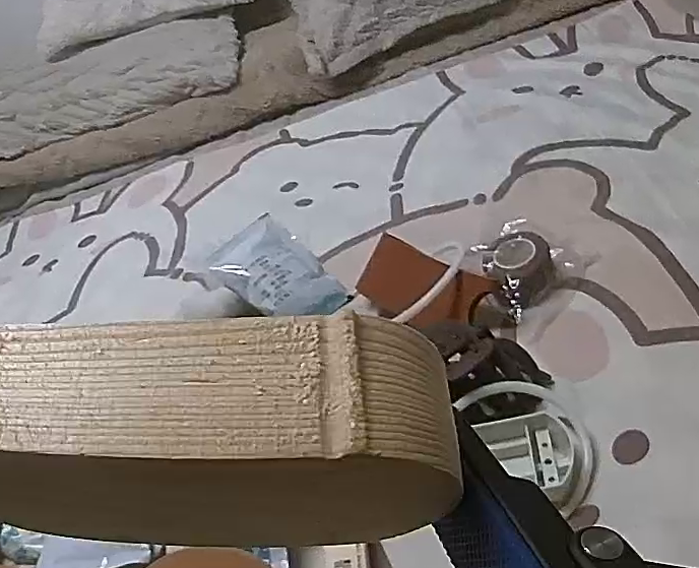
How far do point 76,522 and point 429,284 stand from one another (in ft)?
1.03

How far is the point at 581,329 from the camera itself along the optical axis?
35.8cm

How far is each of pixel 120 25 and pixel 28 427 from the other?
3.196 ft

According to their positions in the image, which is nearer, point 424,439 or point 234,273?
point 424,439

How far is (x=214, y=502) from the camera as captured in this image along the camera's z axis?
0.09m

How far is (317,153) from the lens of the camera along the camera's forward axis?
0.67 metres

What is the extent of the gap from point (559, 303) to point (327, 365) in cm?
32.6

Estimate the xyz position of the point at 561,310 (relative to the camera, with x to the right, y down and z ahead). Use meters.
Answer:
(0.133, 0.017, 0.376)

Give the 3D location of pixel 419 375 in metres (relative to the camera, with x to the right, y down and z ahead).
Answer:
(0.010, 0.013, 0.091)

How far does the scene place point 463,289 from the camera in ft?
1.26

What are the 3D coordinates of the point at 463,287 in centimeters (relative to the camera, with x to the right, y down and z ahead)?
(7.1, 0.2, 38.3)

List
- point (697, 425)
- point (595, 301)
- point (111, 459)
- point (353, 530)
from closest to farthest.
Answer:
point (111, 459) < point (353, 530) < point (697, 425) < point (595, 301)

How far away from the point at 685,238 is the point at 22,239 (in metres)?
0.76

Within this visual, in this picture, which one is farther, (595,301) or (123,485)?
(595,301)

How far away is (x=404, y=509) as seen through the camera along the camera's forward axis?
97mm

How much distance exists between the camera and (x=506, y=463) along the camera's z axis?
0.937 ft

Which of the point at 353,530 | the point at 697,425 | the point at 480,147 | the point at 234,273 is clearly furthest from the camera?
the point at 480,147

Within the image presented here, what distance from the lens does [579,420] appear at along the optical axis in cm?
30.8

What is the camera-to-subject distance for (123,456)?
0.248 feet

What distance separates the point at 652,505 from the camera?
251 millimetres

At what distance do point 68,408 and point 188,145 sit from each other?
0.80m

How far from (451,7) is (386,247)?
0.49m

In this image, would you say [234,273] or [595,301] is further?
[234,273]
